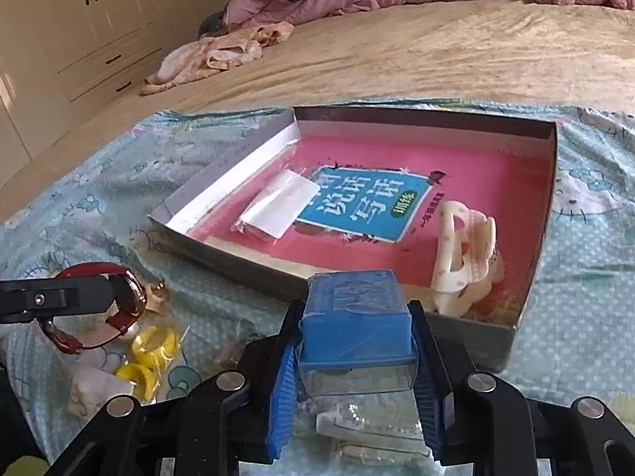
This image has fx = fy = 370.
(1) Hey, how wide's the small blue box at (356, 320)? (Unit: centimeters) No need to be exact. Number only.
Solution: 3
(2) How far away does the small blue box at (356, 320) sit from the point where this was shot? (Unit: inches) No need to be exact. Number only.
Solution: 4
